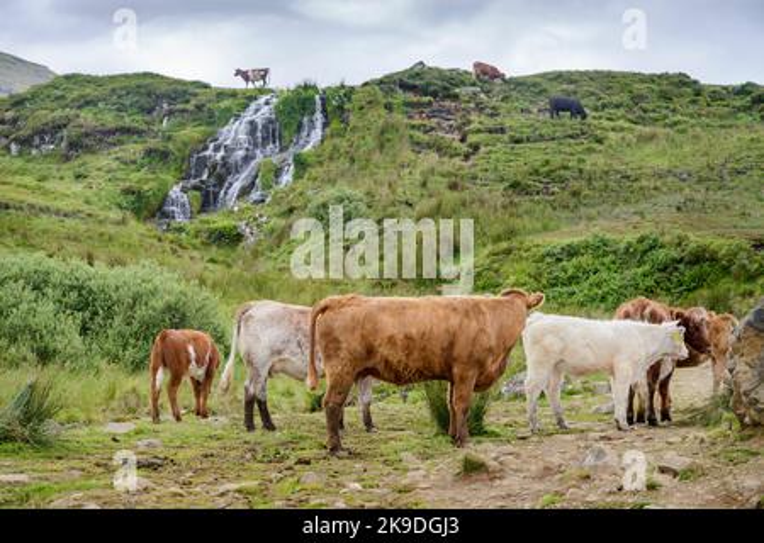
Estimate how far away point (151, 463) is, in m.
8.641
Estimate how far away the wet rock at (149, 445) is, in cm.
993.4
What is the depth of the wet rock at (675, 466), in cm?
697.3
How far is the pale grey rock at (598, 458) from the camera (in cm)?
723.8
